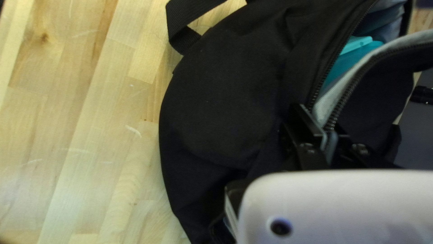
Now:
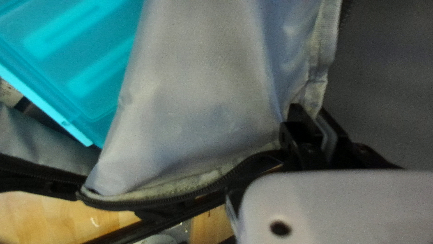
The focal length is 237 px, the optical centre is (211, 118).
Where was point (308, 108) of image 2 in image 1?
moved
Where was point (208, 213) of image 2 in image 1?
out of view
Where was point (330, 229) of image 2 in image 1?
on the gripper
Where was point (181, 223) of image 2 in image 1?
out of view
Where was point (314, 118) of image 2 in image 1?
on the gripper
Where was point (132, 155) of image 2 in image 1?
out of view
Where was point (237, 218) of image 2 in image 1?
on the gripper
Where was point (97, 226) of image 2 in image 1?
out of view
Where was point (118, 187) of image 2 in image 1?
out of view
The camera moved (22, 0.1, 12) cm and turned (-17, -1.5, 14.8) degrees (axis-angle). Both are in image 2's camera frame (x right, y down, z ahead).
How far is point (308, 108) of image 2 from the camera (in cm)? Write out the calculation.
Match in image 1: it moved, so can't triangulate
Estimated depth ≈ 15.5 cm
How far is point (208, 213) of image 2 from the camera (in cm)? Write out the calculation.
Match in image 1: out of view, so can't triangulate
Estimated depth ≈ 46.4 cm
